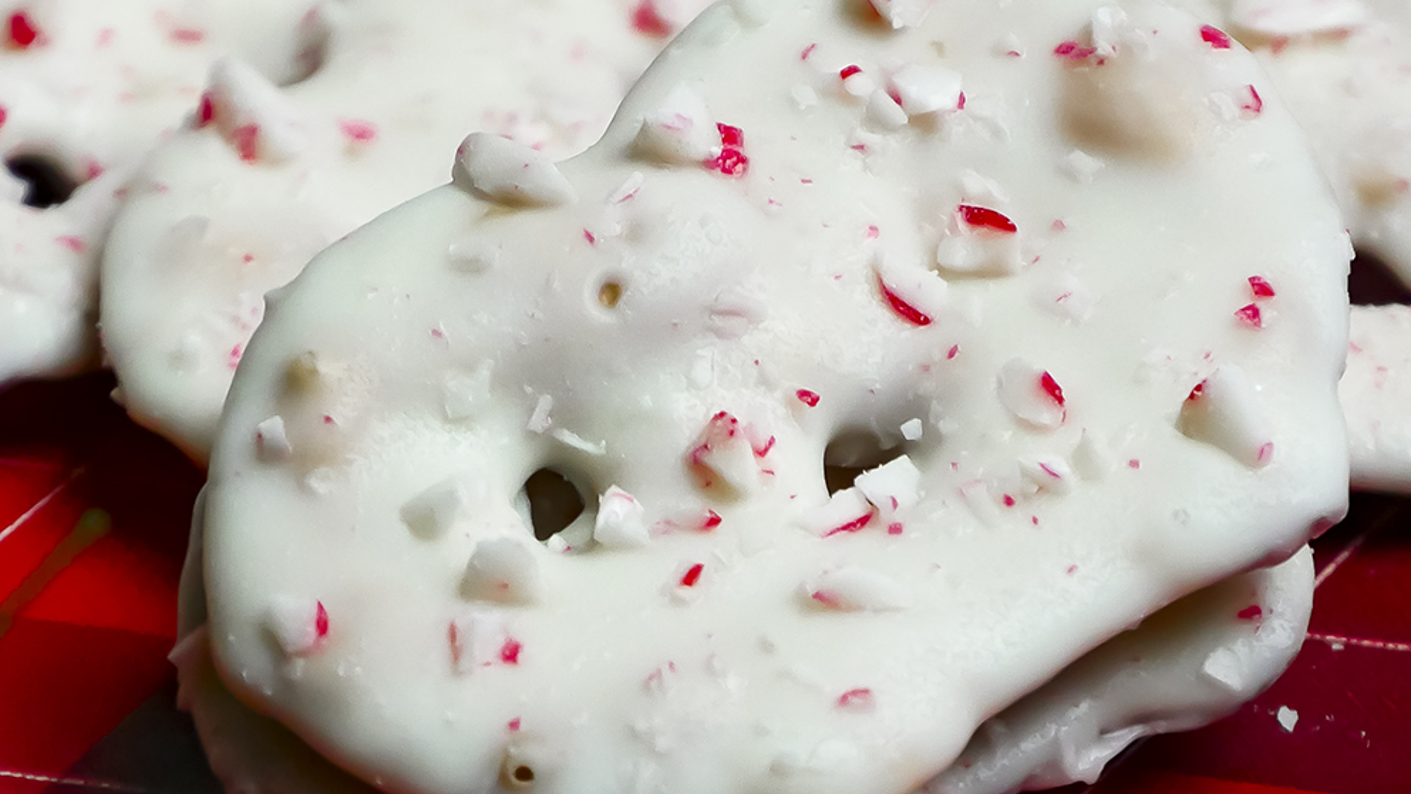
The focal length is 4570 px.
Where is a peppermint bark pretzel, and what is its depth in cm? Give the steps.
Location: (773, 356)
Edges: (222, 665), (1316, 177)
Size in the image = √((1316 - 222)² + (665 - 177)²) = 1198 px
Physical size ≈ 5.5 cm
Depth = focal length · physical size / size in the image = 4570 · 5.5 / 1198 = 21.0 cm
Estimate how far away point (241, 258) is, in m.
0.226
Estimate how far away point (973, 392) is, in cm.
21.0
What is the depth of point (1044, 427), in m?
0.207
